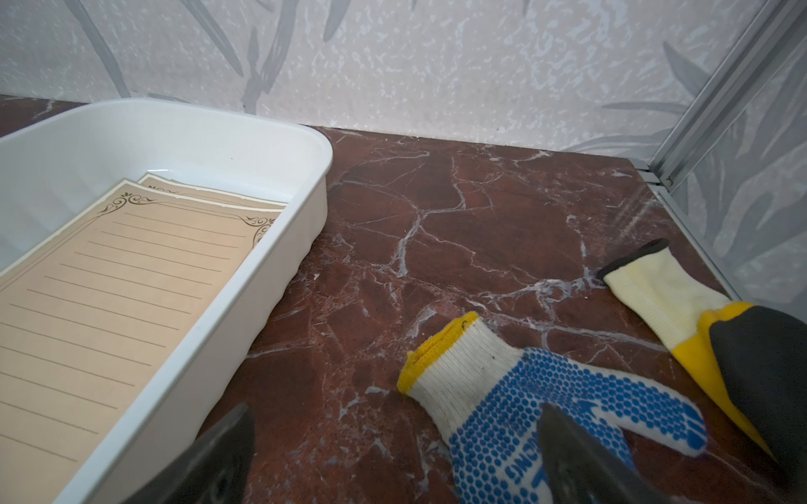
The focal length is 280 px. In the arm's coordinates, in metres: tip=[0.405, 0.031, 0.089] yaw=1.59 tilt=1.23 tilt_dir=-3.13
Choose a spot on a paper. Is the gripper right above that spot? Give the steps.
Paper: pixel (105, 296)
Where the gripper would land: (391, 465)
Offset right in the image ~ -0.210 m
Offset up in the image ~ 0.091 m
Image right, in the arm's axes = (cos(yaw), sin(yaw)) = (cos(1.59), sin(1.59)) = (-0.019, 1.000)
Image up, in the arm's axes = (-sin(yaw), cos(yaw)) = (-1.000, -0.019)
Move = offset right * image right + offset up * image up = -0.210 * (-0.019, 1.000) + 0.091 * (-1.000, -0.019) = (-0.087, -0.212) m
Goal = tip + move = (0.405, 0.031) + (-0.087, -0.212) = (0.318, -0.181) m
Length of the move = sqrt((-0.087)**2 + (-0.212)**2) = 0.229 m
Lined up (within 0.02 m)? 0.229 >= 0.02, so no
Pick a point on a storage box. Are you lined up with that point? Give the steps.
Storage box: pixel (105, 142)
Where the gripper would land: (391, 465)
Offset right in the image ~ -0.257 m
Offset up in the image ~ 0.208 m
Image right, in the arm's axes = (cos(yaw), sin(yaw)) = (cos(1.59), sin(1.59)) = (-0.019, 1.000)
Image up, in the arm's axes = (-sin(yaw), cos(yaw)) = (-1.000, -0.019)
Move = offset right * image right + offset up * image up = -0.257 * (-0.019, 1.000) + 0.208 * (-1.000, -0.019) = (-0.203, -0.261) m
Goal = tip + move = (0.405, 0.031) + (-0.203, -0.261) = (0.202, -0.230) m
Length of the move = sqrt((-0.203)**2 + (-0.261)**2) = 0.331 m
Lined up (within 0.02 m)? 0.331 >= 0.02, so no
